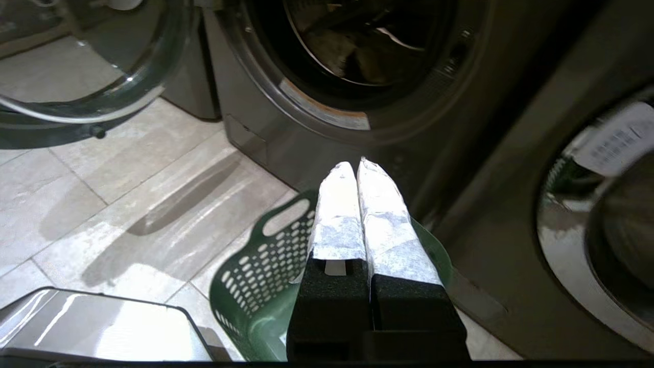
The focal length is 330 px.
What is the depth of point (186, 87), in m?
1.04
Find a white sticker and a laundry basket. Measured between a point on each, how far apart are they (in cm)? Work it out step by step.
White sticker: pixel (621, 142), depth ≈ 41.5 cm
Laundry basket: pixel (255, 284), depth ≈ 67.2 cm
Gap in the image plane ≈ 58.2 cm
Depth gap = 67.2 − 41.5 = 25.7 cm
Straight-line distance = √(gap in the image plane² + depth gap²) = √(58.2² + 25.7²) = 63.6 cm
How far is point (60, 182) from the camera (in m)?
0.94
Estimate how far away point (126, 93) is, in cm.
56.6
